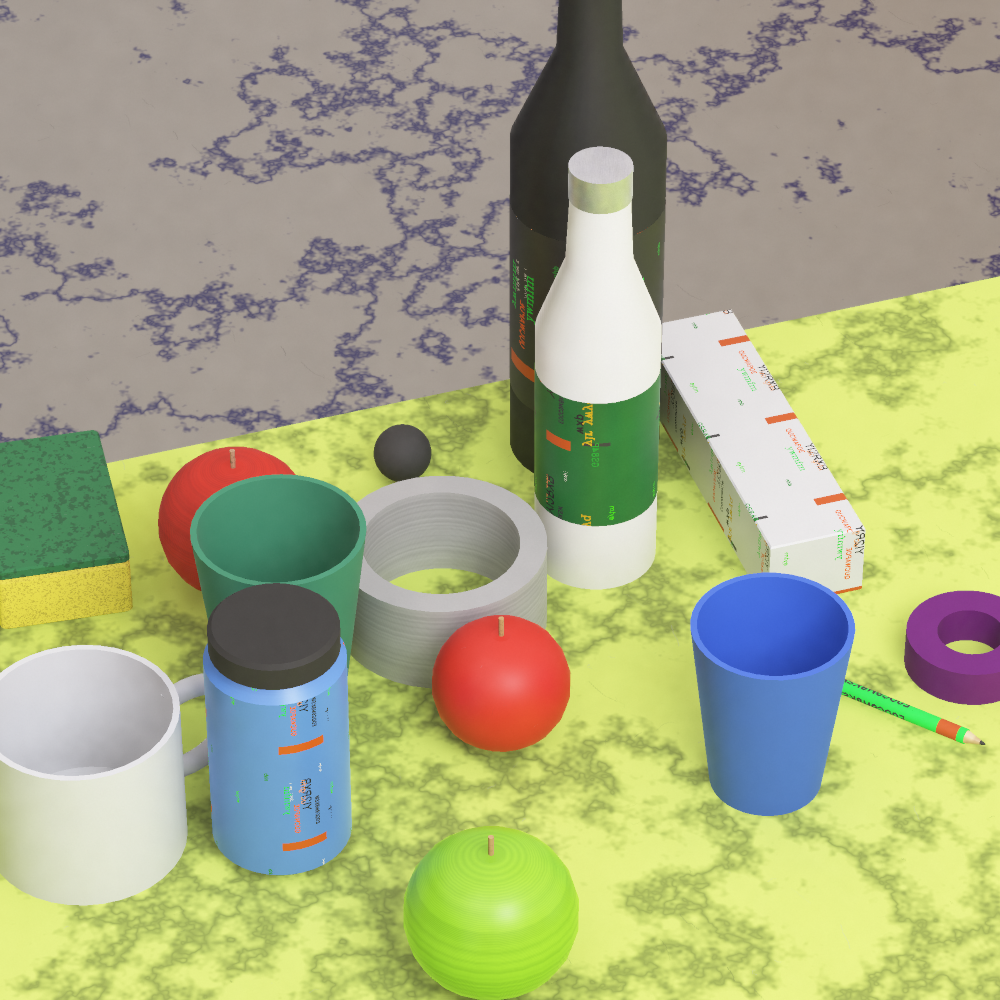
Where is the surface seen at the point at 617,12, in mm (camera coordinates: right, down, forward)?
(55, -229, 2135)

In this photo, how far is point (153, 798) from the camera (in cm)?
202.5

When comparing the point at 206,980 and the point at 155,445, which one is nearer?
the point at 206,980

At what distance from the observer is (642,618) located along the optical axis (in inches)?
86.56

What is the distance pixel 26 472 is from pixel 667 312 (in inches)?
62.46

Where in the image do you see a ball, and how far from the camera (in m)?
(402,452), 2.260 m

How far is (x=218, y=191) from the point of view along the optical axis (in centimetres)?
389.7

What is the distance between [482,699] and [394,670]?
0.084m

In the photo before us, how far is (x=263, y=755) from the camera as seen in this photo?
2006mm

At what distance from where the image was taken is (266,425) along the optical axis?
3.646 m

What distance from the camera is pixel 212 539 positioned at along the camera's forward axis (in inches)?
83.22

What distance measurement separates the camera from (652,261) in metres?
2.210

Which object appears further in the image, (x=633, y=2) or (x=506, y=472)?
(x=633, y=2)

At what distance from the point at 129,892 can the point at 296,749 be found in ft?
0.363

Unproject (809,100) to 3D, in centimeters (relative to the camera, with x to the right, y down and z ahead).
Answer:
(27.3, -35.2, 400.3)

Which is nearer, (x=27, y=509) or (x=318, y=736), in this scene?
(x=318, y=736)

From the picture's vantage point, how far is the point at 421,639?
2141 millimetres

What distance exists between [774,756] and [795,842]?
0.045 meters
